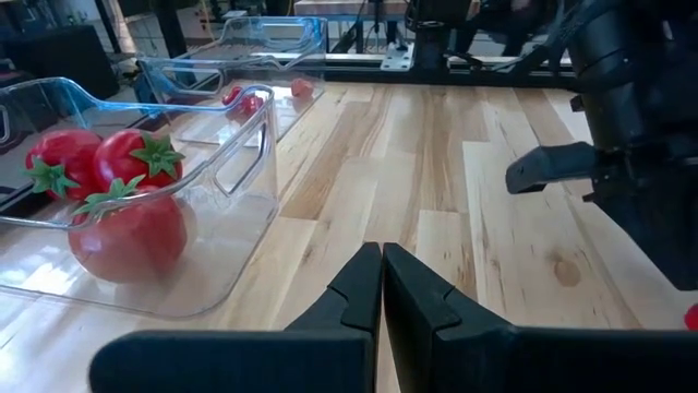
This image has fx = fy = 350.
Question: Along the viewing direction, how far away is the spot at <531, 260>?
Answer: about 26.6 centimeters

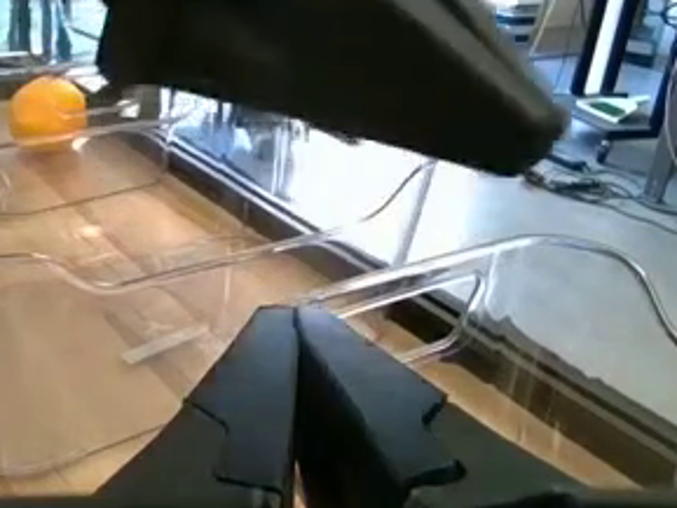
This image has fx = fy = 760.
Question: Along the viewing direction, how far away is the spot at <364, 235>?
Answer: about 52.1 centimeters

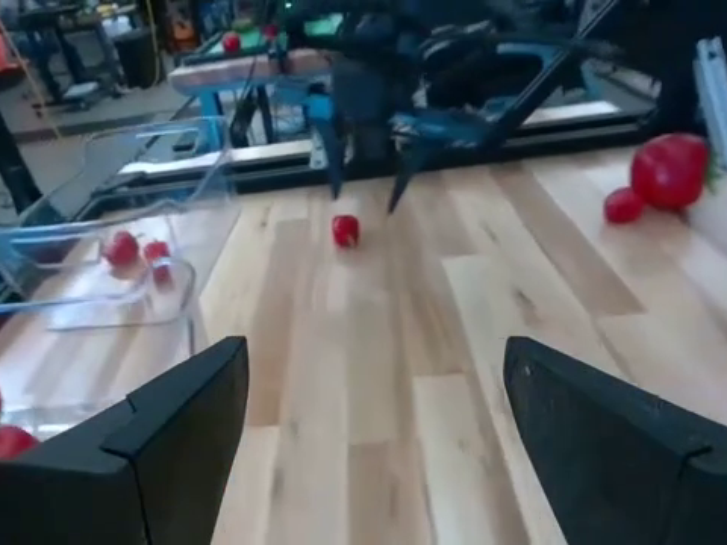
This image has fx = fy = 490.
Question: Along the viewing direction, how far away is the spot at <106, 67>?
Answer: about 451.0 centimeters

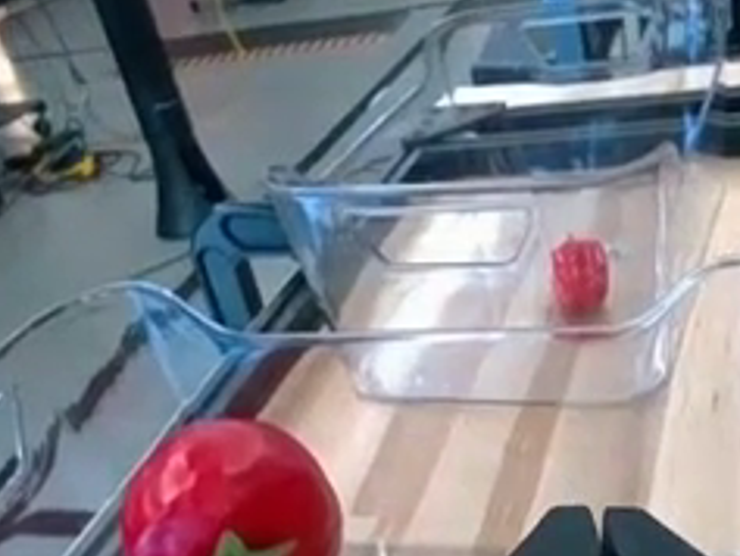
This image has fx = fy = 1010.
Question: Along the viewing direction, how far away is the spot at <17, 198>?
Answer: about 385.4 centimeters

